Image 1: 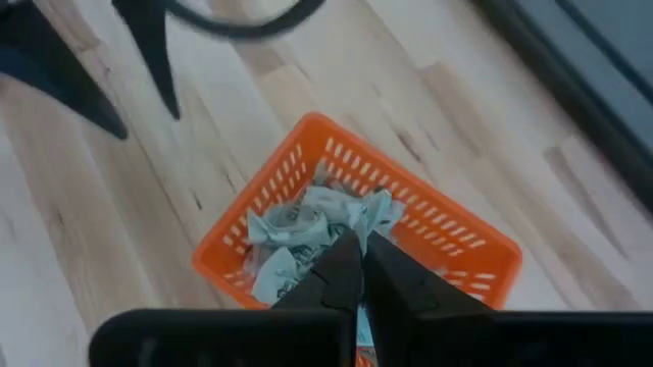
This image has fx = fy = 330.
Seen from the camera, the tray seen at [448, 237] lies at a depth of 0.219 m.
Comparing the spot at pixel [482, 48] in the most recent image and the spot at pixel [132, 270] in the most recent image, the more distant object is the spot at pixel [482, 48] in the most recent image.
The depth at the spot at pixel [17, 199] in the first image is 0.224 m.
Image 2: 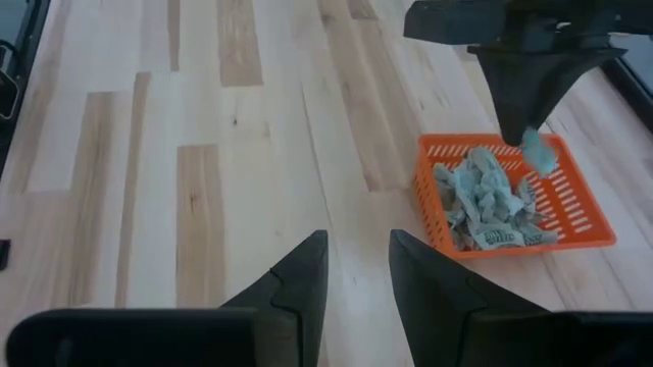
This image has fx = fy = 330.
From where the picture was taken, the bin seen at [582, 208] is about 0.299 m away.
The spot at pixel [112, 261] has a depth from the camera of 0.264 m.
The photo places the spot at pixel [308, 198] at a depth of 0.315 m.
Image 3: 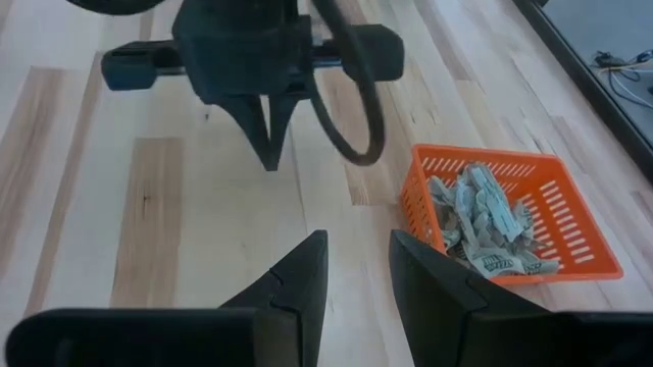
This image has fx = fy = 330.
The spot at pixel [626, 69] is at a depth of 2.478 m.
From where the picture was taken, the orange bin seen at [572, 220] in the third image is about 0.284 m away.
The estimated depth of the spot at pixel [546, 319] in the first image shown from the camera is 0.036 m.
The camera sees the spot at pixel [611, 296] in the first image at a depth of 0.247 m.
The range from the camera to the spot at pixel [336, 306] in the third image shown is 0.243 m.
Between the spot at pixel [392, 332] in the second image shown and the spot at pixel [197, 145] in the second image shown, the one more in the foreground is the spot at pixel [392, 332] in the second image shown.
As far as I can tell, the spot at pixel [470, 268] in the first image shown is 0.217 m from the camera.
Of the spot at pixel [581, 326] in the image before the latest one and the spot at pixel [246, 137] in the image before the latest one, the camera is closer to the spot at pixel [581, 326] in the image before the latest one.
